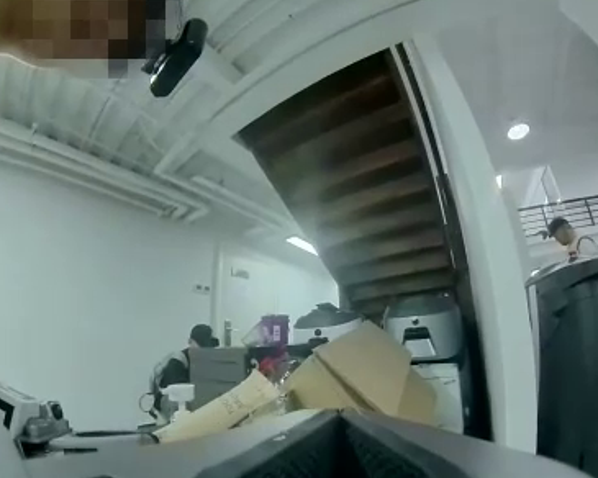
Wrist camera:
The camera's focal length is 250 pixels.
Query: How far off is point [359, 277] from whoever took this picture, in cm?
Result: Roughly 264 centimetres from the viewpoint.
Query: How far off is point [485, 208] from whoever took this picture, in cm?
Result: Roughly 68 centimetres from the viewpoint.
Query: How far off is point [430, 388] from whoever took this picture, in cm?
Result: Roughly 84 centimetres from the viewpoint.
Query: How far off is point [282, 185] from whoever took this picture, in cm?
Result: Roughly 230 centimetres from the viewpoint.
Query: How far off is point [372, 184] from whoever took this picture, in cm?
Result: Roughly 206 centimetres from the viewpoint.
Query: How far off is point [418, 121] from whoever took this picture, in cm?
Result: Roughly 153 centimetres from the viewpoint.
